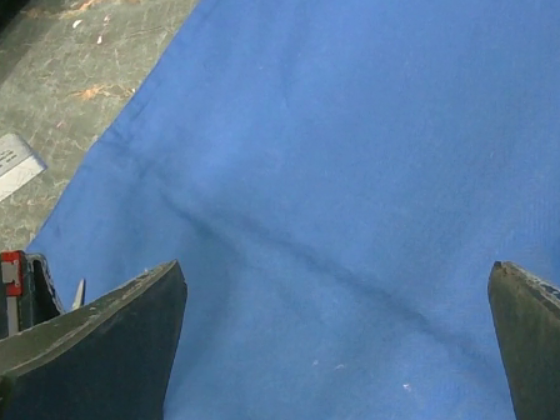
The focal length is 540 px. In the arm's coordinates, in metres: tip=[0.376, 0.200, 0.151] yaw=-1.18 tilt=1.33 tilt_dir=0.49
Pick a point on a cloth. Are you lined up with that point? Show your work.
Cloth: pixel (555, 90)
Going straight down, the gripper lands at: (435, 353)
Error right in the picture ~ 0.075 m
Error up in the picture ~ 0.133 m
Picture right, in the arm's axes = (cos(yaw), sin(yaw)) = (cos(-1.18), sin(-1.18)) = (0.381, -0.925)
Picture up, in the arm's axes = (-sin(yaw), cos(yaw)) = (0.925, 0.381)
Move = error right * picture right + error up * picture up = 0.075 * (0.381, -0.925) + 0.133 * (0.925, 0.381) = (0.152, -0.019) m
Target = tip + move = (0.376, 0.200) + (0.152, -0.019) = (0.528, 0.181) m
Distance to move = sqrt(0.152**2 + (-0.019)**2) = 0.153 m
Lined up (within 0.02 m)? 0.153 >= 0.02, so no
